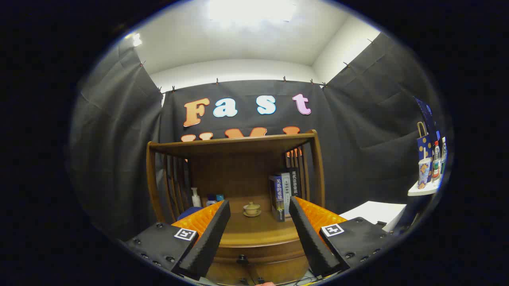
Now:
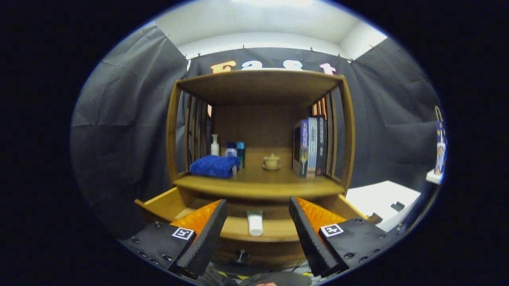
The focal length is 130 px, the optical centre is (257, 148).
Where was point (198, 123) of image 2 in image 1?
[176, 180]
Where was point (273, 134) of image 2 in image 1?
[250, 183]
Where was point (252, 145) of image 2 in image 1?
[231, 195]
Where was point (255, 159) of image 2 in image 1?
[236, 207]
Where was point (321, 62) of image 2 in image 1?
[293, 93]
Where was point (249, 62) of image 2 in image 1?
[223, 100]
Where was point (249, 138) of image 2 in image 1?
[227, 188]
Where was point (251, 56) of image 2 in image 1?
[225, 92]
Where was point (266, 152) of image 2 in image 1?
[245, 200]
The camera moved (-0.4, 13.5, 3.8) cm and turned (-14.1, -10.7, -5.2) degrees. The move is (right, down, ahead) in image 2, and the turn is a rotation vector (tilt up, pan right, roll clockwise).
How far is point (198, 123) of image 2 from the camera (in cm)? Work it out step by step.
Match in image 1: (176, 180)
Lens distortion: too large to triangulate
Depth by eye ≈ 55.4 cm
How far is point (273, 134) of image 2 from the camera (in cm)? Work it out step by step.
Match in image 1: (250, 183)
Lens distortion: too large to triangulate
Depth by eye ≈ 67.6 cm
